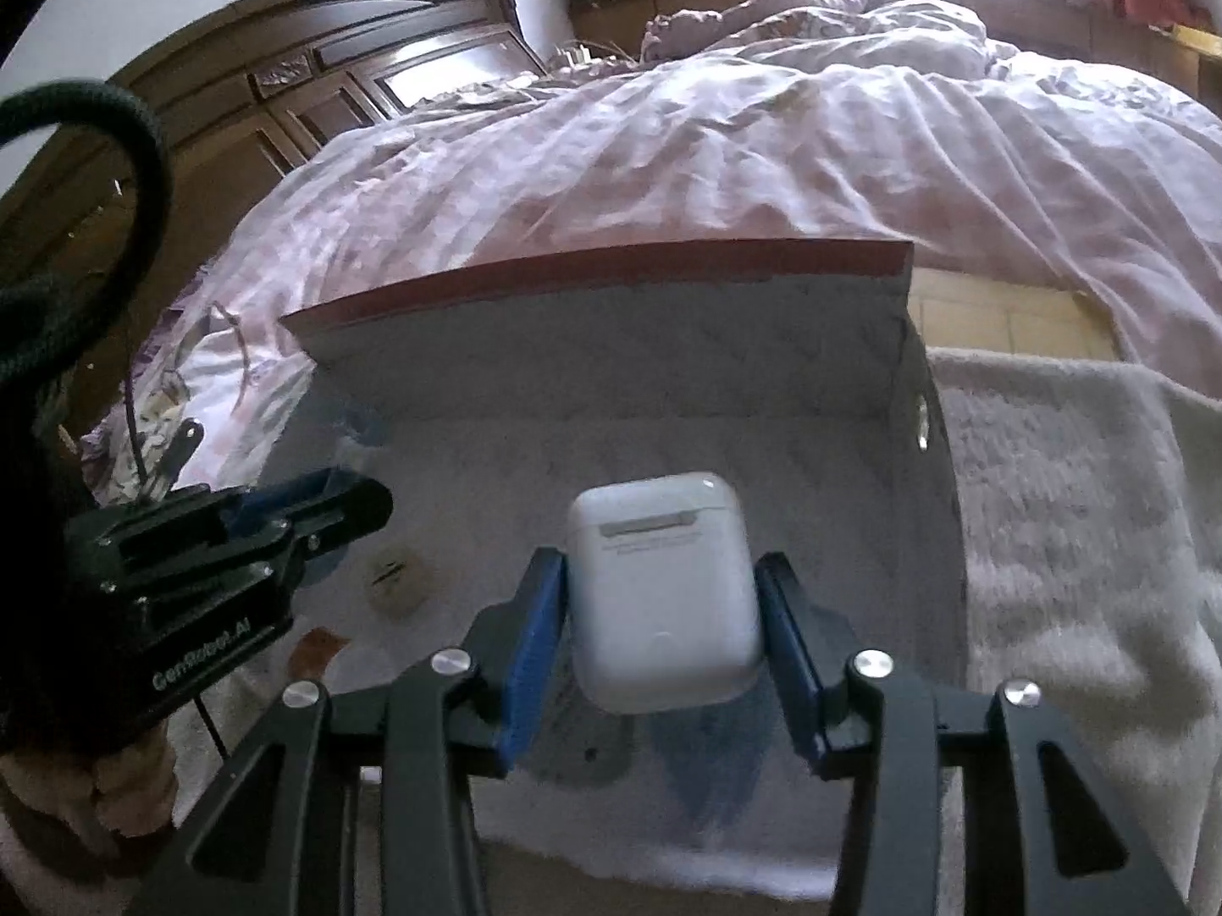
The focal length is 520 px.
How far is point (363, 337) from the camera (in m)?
0.210
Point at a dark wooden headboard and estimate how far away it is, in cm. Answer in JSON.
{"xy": [338, 63], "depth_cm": 87.1}
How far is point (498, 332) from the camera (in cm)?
19.4
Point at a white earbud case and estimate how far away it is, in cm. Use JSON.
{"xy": [666, 588], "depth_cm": 10.5}
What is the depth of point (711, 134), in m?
0.357
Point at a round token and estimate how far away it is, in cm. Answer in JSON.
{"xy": [393, 579], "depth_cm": 19.3}
